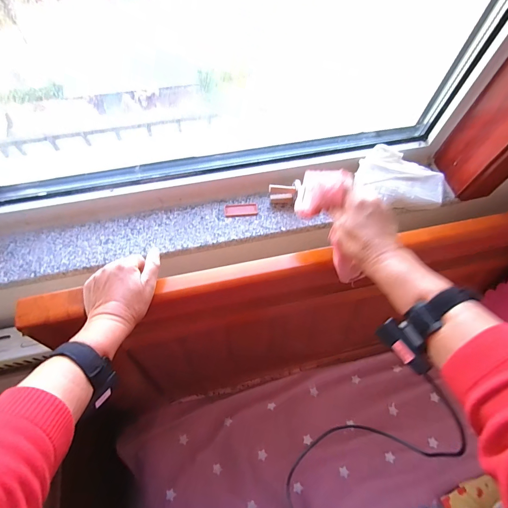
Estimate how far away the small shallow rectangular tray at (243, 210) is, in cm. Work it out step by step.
Edges: (224, 211), (257, 209)
True size ≈ 6.1 cm
Apparent size = √((257 − 224)² + (211 − 209)²) = 33 px
Focal length ≈ 310 px
Distance from the camera = focal length × true size ÷ apparent size = 310 × 6.1 ÷ 33 = 57.3 cm
